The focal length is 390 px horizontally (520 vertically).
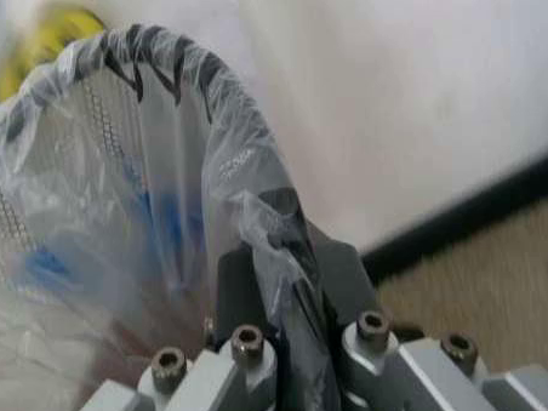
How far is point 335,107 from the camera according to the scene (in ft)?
1.418

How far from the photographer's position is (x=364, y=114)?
17.39 inches

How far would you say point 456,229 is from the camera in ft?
1.700

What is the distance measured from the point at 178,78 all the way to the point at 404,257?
449 mm

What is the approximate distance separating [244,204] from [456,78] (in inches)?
15.94

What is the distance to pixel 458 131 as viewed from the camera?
47.0cm

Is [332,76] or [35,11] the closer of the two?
[35,11]

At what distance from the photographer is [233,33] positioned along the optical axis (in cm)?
31.4

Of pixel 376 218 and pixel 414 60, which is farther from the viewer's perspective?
pixel 376 218

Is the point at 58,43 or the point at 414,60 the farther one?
the point at 414,60

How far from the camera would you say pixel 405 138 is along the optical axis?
1.515 feet

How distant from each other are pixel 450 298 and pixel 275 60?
0.299m

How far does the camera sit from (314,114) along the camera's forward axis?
0.431m

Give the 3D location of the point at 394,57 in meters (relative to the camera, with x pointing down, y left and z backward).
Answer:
(-0.113, -0.122, -0.423)

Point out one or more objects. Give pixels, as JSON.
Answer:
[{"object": "bag", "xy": [93, 246]}]

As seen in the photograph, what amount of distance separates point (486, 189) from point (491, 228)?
42 mm

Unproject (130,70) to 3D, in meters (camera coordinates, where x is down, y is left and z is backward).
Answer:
(-0.036, 0.052, -0.138)

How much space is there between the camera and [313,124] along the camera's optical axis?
43.5cm
